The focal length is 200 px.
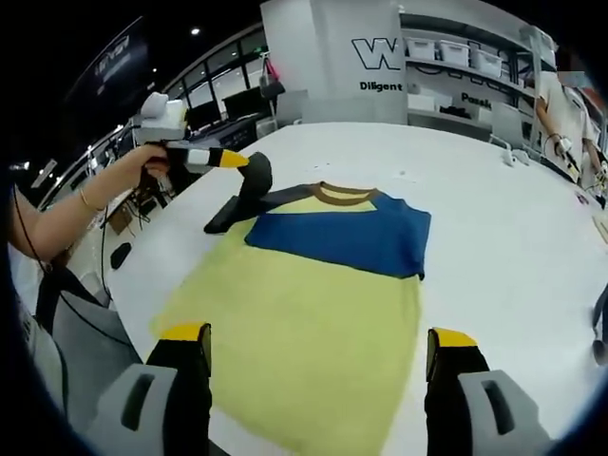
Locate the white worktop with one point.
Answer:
(493, 209)

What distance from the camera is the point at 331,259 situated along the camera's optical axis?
0.921 ft

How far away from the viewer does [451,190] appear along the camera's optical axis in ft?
1.199

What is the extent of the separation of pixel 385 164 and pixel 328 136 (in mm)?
372

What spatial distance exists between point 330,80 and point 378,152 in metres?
2.194

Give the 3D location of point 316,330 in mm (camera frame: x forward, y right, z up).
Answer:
(210, 2, -104)

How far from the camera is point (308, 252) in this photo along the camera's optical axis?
0.974ft

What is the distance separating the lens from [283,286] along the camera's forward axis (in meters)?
0.261

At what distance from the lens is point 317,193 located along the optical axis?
0.410 meters

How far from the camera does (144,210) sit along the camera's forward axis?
256.8cm

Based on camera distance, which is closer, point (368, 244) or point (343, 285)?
point (343, 285)

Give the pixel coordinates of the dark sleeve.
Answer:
[242,202]

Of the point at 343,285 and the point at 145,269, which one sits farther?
the point at 145,269

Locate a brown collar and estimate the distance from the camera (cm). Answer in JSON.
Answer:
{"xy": [343, 196], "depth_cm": 39.1}

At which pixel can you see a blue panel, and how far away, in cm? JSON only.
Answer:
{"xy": [346, 233], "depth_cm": 31.1}

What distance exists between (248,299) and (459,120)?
2.121 meters

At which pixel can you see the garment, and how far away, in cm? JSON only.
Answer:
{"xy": [313, 294], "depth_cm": 24.6}

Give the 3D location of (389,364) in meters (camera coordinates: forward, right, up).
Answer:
(0.167, 0.076, -0.130)

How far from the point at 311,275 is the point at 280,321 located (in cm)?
7.5

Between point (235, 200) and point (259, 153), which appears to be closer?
point (259, 153)

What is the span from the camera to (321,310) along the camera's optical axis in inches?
8.99

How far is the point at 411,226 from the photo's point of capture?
28.4 cm
